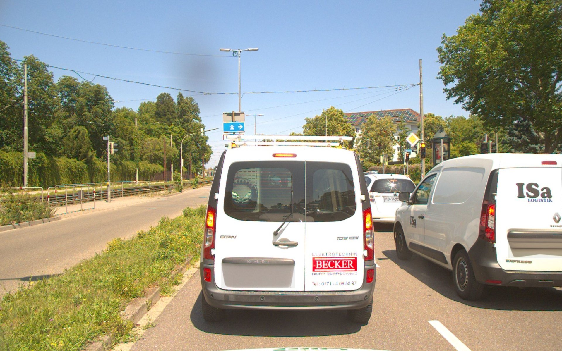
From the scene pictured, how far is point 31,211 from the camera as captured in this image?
15.2 m

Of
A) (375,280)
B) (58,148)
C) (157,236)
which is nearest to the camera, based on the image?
(375,280)

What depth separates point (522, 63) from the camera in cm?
3691

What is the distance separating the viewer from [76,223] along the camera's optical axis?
15575 millimetres

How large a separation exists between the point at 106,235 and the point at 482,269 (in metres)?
9.54

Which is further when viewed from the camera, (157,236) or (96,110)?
(96,110)

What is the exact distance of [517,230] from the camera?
5.42 metres

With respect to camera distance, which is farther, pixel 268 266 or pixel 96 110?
pixel 96 110

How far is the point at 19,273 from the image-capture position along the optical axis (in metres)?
7.34

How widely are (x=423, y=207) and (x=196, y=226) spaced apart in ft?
19.0

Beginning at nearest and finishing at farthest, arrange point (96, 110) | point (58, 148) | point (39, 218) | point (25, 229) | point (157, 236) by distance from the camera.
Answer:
point (157, 236)
point (25, 229)
point (39, 218)
point (58, 148)
point (96, 110)

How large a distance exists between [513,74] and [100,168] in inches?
1887

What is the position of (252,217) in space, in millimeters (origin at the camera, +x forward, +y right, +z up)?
(4421, -313, -399)

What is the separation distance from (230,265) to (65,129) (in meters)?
67.2

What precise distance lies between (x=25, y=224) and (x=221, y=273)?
12.3 meters

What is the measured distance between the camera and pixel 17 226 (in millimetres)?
13979

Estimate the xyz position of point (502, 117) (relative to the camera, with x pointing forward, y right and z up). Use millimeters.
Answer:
(43687, 20039, 4847)

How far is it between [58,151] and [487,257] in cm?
5665

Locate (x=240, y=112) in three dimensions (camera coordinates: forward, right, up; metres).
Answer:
(28.52, -2.72, 3.45)

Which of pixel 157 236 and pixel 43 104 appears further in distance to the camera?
pixel 43 104

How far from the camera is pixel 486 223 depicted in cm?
552

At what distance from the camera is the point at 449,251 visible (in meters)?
6.46

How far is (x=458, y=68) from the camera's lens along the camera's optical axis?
131 ft
